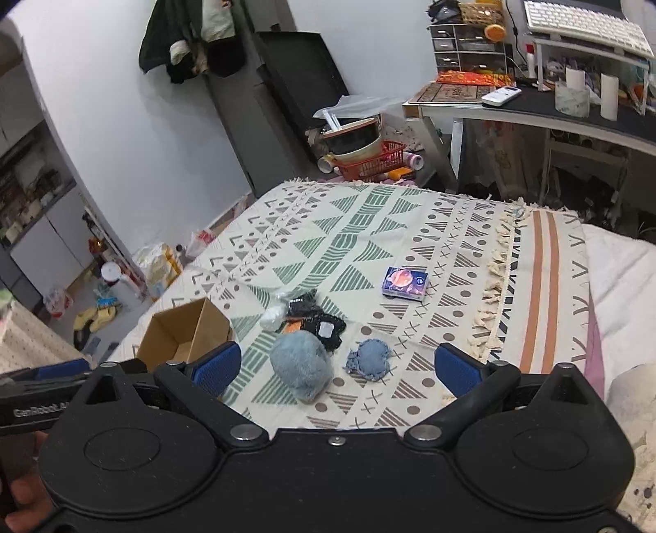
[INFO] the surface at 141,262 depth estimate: 131.5 cm
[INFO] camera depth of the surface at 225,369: 11.2 cm
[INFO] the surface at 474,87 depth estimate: 62.9 cm
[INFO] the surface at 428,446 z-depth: 5.1 cm
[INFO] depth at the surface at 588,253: 43.5 cm
